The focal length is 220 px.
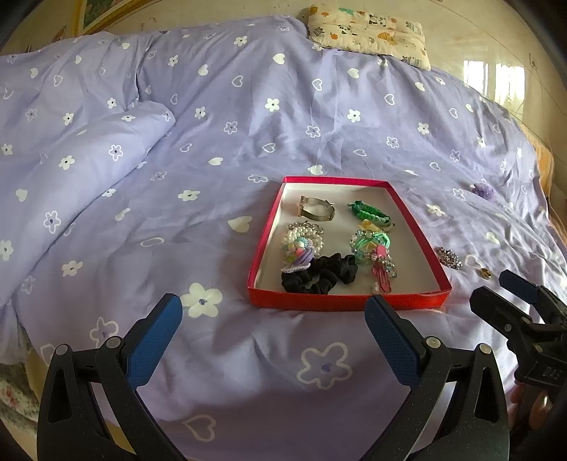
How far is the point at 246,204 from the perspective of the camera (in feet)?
1.199

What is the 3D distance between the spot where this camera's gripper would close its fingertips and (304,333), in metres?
0.066

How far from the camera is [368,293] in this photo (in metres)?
0.207

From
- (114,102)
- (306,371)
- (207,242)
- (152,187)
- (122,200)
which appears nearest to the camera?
(306,371)

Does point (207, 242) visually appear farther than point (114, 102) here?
No

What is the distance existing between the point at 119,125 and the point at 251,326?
605 millimetres

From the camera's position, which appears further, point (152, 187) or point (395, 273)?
point (152, 187)

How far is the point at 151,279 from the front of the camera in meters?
0.227

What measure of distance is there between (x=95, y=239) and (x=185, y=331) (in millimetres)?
258

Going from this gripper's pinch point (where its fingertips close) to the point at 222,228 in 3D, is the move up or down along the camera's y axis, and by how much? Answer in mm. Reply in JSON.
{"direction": "up", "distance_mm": 43}

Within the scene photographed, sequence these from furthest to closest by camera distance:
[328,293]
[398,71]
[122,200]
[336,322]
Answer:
[398,71], [122,200], [328,293], [336,322]

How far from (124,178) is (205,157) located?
23.0 centimetres

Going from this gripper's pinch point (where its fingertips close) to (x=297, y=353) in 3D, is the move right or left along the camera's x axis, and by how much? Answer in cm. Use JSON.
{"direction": "right", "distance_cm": 1.9}

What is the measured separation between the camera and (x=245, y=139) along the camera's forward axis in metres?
0.563

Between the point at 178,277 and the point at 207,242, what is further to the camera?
the point at 207,242

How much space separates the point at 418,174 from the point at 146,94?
0.914 meters

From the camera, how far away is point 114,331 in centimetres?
17.2

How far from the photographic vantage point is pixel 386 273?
0.214 m

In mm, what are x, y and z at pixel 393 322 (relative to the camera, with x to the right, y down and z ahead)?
(52, 38, 79)

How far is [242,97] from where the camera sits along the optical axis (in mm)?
546

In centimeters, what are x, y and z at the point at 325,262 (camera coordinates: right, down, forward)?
(5.6, 3.1, 22.8)

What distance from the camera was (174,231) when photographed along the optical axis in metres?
0.307

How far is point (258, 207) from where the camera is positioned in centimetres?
35.6

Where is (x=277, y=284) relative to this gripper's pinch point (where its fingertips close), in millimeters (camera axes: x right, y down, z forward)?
(5, 19, 98)

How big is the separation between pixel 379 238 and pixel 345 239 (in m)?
0.057

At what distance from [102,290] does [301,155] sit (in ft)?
1.653

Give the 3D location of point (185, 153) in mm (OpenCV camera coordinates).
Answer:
(-244, -223, 543)
